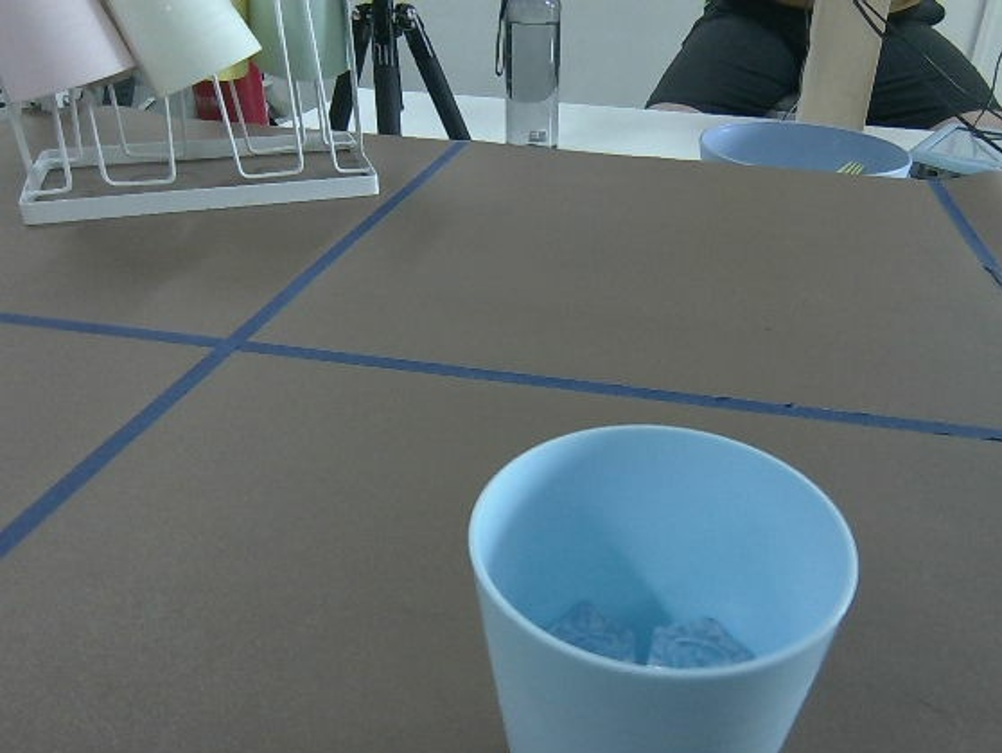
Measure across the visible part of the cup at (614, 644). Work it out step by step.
Actual size ≈ 6.3 cm
Endpoints: (487, 644), (828, 644)
Size in pixels = 828 − 487 = 341 px
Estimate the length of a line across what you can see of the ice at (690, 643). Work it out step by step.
Actual size ≈ 2.2 cm
Endpoints: (652, 643), (740, 643)
Size in pixels = 740 − 652 = 88 px
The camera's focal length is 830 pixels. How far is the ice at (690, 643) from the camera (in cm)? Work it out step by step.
Distance = focal length × actual size / size in pixels = 830 × 2.2 / 88 = 20.8 cm
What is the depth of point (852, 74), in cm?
117.5
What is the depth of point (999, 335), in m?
0.447
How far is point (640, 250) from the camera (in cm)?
53.1
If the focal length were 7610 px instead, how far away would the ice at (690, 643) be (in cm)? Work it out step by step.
Distance = focal length × actual size / size in pixels = 7610 × 2.2 / 88 = 190.2 cm
